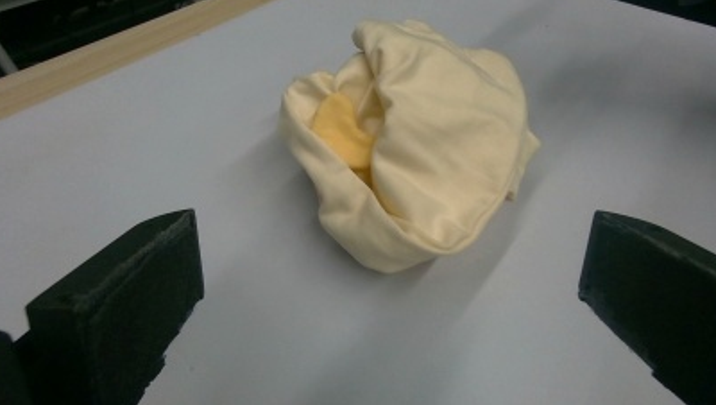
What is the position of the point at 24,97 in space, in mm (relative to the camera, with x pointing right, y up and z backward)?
(-292, 92, -334)

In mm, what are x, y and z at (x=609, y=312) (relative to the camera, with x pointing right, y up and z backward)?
(53, -23, -81)

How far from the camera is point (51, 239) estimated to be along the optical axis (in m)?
0.226

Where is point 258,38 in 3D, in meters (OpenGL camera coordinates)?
(-0.098, 0.161, -0.378)

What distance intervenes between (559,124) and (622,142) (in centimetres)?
4.9

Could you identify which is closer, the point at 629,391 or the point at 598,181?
the point at 629,391

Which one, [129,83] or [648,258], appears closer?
[648,258]

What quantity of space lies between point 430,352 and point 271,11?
0.377 meters

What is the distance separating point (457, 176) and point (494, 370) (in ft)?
0.331

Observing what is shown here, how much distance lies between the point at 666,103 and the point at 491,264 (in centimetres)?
25.9

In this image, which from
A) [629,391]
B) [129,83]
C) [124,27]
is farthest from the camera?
[124,27]

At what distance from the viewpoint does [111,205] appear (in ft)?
0.798

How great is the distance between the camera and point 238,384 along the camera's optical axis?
185mm

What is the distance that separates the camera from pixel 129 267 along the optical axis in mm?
64

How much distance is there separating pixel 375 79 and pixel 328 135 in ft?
0.140

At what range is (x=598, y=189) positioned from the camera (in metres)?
0.276

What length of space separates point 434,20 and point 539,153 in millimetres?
211

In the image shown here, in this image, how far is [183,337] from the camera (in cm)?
19.6

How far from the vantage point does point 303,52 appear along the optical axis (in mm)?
366

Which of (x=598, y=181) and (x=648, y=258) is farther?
(x=598, y=181)

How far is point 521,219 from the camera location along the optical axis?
10.04 inches

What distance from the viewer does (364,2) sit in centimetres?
43.9

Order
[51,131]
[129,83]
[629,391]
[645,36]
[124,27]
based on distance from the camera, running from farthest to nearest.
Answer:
[124,27]
[645,36]
[129,83]
[51,131]
[629,391]
